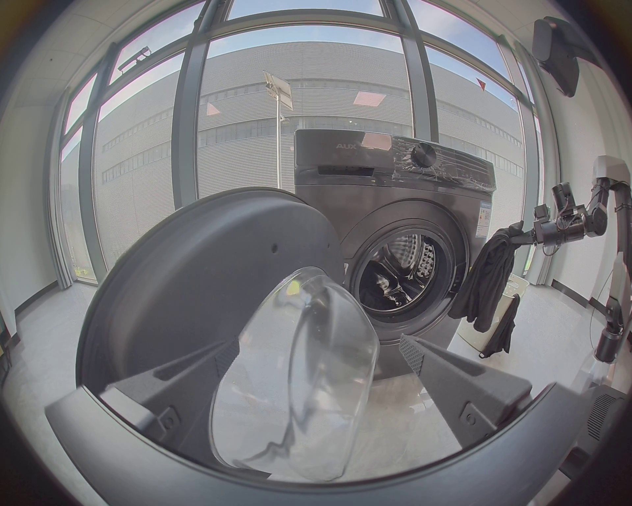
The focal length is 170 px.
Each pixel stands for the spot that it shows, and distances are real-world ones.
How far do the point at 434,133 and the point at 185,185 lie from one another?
4.749 ft

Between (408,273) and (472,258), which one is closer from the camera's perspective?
(472,258)

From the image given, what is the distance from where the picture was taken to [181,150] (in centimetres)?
72.0

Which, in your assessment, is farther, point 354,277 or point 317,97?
point 317,97

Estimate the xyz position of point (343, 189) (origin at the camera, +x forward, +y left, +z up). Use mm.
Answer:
(344, -58, 135)

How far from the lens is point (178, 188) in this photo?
771 mm

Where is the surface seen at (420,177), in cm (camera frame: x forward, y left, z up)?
(32.9, -23.8, 17.4)

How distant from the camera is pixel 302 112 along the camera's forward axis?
32.61 inches

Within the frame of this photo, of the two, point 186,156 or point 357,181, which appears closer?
point 357,181

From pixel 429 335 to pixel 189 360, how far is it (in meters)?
0.675

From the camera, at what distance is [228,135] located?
2.762ft

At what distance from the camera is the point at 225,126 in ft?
2.703

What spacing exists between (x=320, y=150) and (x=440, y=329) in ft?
2.191

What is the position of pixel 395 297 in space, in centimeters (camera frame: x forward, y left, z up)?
(71.9, -36.6, -20.3)

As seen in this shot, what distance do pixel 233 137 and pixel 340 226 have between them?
38.24 inches

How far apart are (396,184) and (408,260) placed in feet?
1.670

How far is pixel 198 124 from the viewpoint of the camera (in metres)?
0.797

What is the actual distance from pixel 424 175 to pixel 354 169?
17.0cm

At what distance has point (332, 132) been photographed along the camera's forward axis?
0.307 metres

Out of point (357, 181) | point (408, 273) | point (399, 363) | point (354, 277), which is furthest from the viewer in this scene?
point (408, 273)

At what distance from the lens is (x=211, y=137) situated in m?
0.835

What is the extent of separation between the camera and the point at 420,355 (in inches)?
2.82

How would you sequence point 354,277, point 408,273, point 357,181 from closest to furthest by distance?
point 357,181
point 354,277
point 408,273
